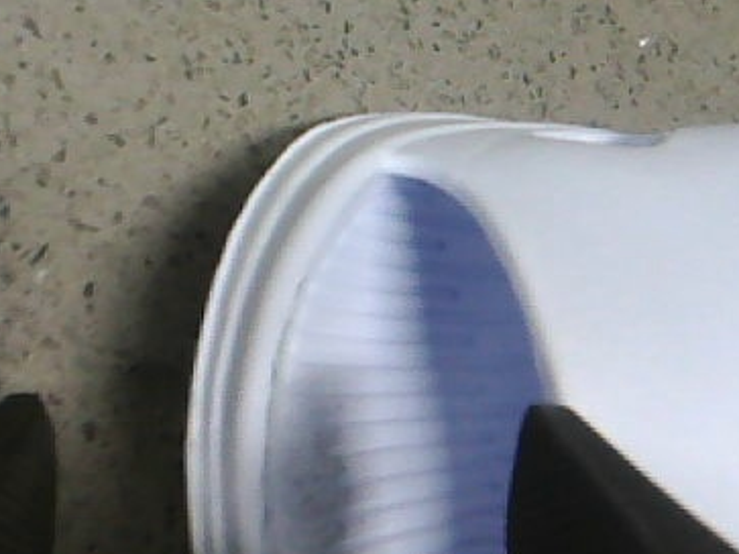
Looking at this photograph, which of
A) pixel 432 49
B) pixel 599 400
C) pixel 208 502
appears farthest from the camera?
pixel 432 49

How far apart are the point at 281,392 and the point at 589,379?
4.4 cm

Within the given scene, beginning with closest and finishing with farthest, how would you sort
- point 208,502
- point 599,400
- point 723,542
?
1. point 723,542
2. point 208,502
3. point 599,400

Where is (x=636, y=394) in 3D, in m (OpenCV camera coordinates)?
(0.038, 0.017, 0.152)

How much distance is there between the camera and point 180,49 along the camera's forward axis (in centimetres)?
17.0

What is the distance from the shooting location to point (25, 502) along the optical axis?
10.0 centimetres

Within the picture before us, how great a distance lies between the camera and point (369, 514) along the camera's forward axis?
146 mm

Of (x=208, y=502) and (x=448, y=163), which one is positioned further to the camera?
(x=448, y=163)

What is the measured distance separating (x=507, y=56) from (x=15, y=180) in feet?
0.389

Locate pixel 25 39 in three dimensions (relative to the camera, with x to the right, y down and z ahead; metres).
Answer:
(-0.054, -0.037, 0.152)

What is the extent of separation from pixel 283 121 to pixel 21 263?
2.24 inches

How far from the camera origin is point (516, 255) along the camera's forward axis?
15.1 cm

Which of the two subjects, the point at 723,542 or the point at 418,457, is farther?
the point at 418,457

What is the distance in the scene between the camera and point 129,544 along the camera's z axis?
5.82 inches

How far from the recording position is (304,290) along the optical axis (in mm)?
145

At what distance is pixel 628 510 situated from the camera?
0.093m

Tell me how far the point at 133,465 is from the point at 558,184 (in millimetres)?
78

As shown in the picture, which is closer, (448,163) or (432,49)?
(448,163)

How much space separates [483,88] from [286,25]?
51mm

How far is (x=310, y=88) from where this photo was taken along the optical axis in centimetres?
18.6

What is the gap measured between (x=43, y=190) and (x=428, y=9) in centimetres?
9.8

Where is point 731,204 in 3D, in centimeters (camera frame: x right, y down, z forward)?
(6.0, -1.2, 17.2)

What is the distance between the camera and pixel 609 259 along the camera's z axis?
0.158 m
